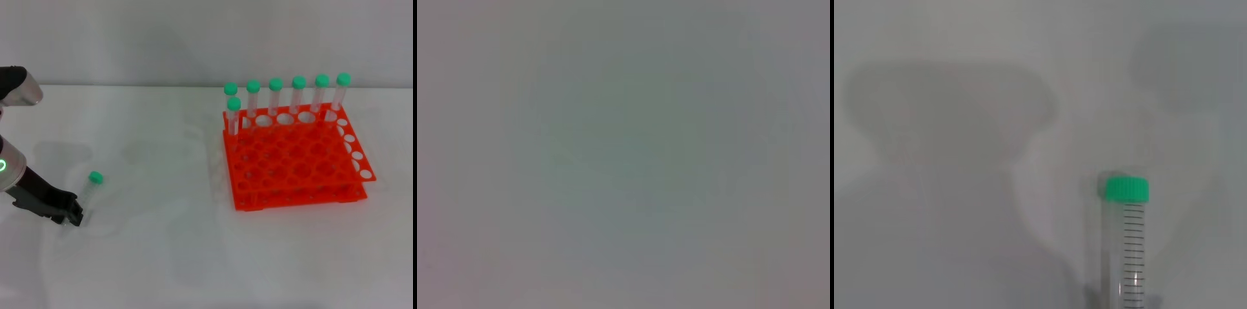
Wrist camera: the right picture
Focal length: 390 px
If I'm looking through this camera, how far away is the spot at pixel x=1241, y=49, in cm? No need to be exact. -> Approximately 22 cm.
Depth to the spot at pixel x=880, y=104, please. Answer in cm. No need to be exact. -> Approximately 17 cm.
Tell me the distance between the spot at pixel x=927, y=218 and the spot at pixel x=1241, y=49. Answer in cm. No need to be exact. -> Approximately 19 cm.
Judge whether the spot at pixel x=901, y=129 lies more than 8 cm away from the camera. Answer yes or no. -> Yes.
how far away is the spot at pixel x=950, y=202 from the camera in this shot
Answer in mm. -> Approximately 172 mm.
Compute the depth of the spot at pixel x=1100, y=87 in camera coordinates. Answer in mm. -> Approximately 195 mm.
